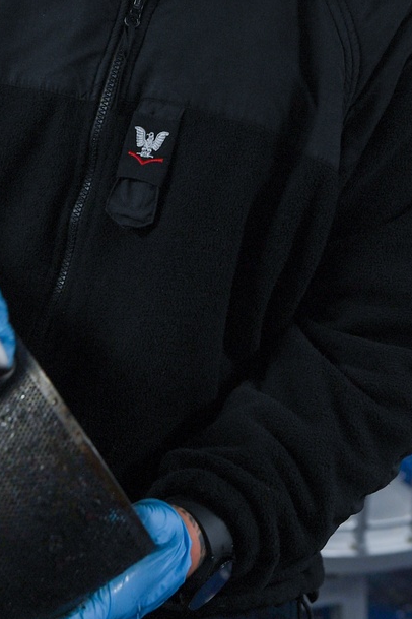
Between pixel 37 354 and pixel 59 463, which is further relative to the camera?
pixel 37 354

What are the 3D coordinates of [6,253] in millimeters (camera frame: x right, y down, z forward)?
(-191, -53, 1177)

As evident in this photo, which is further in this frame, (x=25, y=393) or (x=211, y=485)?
(x=211, y=485)

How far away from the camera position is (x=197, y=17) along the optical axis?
3.85 ft

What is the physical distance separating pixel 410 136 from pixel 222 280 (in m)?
0.24

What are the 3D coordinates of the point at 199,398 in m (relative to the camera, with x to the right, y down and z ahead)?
(-0.01, 0.08, 1.22)

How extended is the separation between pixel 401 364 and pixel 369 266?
0.10m

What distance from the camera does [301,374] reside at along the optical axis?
48.1 inches

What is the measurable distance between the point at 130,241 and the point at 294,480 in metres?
0.26

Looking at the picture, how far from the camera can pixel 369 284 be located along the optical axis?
1.23 metres

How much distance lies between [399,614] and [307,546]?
271 cm

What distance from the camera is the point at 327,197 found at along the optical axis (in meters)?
1.20

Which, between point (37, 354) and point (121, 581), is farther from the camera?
point (37, 354)

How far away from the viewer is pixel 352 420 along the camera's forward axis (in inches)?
47.9

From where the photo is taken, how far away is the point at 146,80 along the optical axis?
3.80 feet

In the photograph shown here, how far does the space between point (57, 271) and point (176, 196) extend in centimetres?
13

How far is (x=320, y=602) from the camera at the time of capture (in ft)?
10.5

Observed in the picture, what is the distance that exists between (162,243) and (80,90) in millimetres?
165

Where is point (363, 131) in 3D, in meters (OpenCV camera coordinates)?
(0.15, -0.17, 1.21)

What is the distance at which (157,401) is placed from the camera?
3.94 ft

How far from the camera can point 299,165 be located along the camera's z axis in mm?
1175
